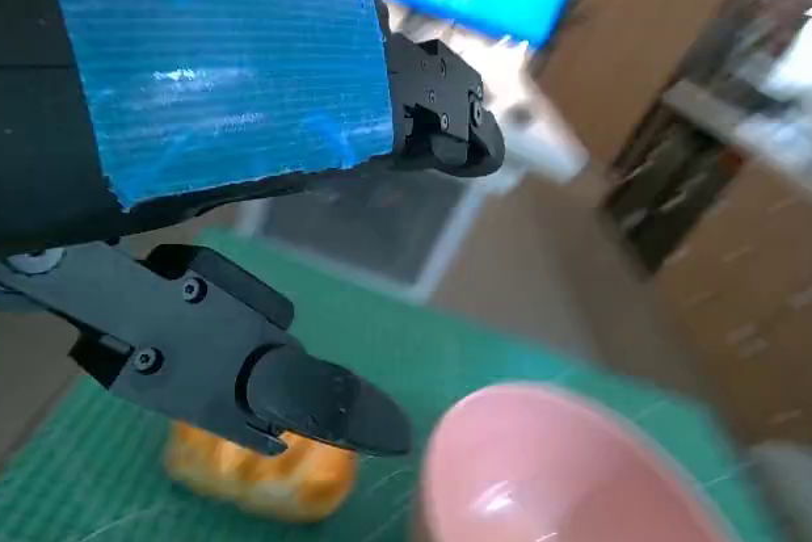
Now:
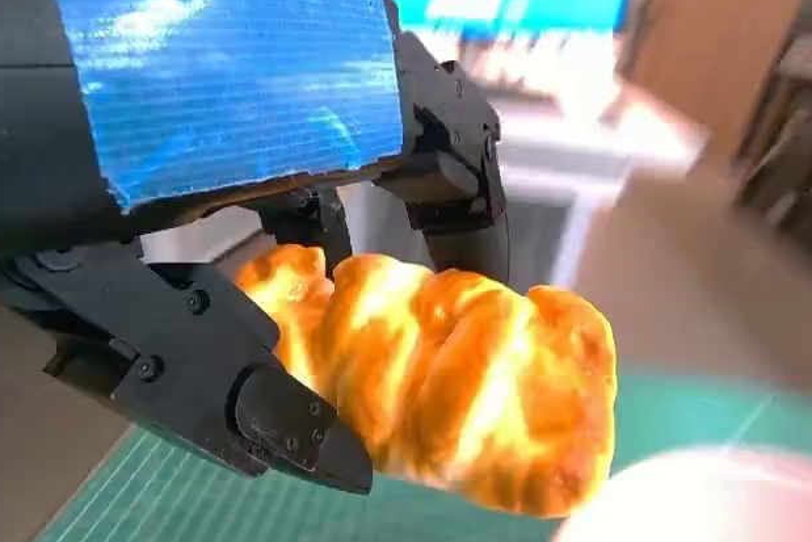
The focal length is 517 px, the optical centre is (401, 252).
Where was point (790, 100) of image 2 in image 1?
[664, 129]
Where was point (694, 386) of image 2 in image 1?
[533, 345]
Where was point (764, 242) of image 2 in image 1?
[614, 245]
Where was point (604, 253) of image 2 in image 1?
[486, 229]
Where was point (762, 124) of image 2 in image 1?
[637, 144]
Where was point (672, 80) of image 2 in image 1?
[576, 85]
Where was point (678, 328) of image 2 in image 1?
[532, 305]
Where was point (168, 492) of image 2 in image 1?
hidden
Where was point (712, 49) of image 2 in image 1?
[615, 67]
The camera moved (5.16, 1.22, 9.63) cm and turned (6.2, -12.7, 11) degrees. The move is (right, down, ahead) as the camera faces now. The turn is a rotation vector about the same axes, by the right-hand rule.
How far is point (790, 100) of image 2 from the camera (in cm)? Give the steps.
In image 1: (664, 129)
Lens distortion: small
Corrected for the turn = (664, 129) rotated by (-6.2, 12.7, -11) degrees = (790, 108)
Disparity in y = 108 - 100 = 8 px, too small to triangulate
Estimated depth ≈ 238.2 cm
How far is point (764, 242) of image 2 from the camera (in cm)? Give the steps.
In image 1: (614, 245)
Lens distortion: small
Corrected for the turn = (614, 245) rotated by (-6.2, 12.7, -11) degrees = (763, 246)
Disparity in y = 246 - 242 = 4 px, too small to triangulate
Estimated depth ≈ 225.2 cm
